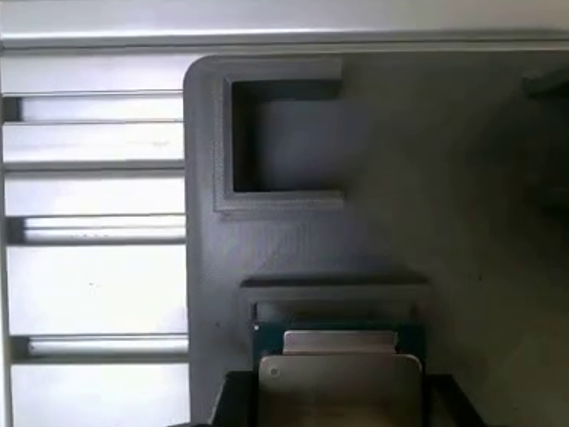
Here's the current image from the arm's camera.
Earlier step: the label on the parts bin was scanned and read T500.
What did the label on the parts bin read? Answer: The label on the parts bin read T500.
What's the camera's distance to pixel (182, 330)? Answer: 19.4 centimetres
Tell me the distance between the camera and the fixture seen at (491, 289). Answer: 18.6 centimetres
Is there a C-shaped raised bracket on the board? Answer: Yes, there is.
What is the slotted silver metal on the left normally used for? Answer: It is normally used to build frames and work surfaces that parts can be fastened to.
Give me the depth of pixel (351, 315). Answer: 17.7 centimetres
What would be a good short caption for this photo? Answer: A gripper holds a part with a metal plate over a dark grey board with raised fixtures.
